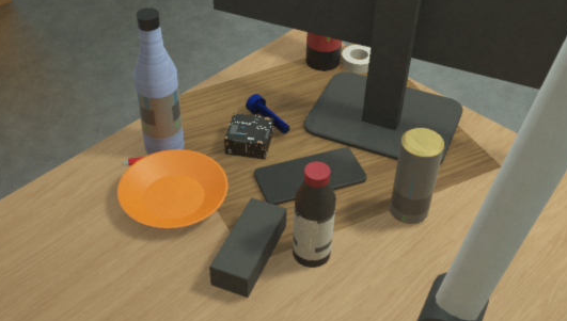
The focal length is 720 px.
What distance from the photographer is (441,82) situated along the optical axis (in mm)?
2681

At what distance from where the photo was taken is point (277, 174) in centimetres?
103.5

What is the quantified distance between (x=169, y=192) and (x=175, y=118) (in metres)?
0.107

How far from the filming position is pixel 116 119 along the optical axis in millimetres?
2494

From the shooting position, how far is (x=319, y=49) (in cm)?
120.3

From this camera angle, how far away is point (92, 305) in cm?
87.4

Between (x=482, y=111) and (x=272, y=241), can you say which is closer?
(x=272, y=241)

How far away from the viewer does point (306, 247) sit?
899 millimetres

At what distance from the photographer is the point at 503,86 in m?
2.668

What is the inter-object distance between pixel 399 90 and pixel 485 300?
47.1 centimetres

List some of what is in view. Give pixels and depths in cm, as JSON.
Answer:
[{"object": "bolt", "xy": [261, 108], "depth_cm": 112.3}, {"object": "bottle", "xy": [157, 87], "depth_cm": 97.6}, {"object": "block", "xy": [248, 247], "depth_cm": 89.6}, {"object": "phone", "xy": [290, 174], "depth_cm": 103.6}]

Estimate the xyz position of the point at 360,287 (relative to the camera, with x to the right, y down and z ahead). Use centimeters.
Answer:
(9.6, 16.0, 90.4)

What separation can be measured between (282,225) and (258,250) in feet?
0.225

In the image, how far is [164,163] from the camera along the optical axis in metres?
1.039

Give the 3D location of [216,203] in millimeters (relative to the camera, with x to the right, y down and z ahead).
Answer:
(-92, 58, 977)

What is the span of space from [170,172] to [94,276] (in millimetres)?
200
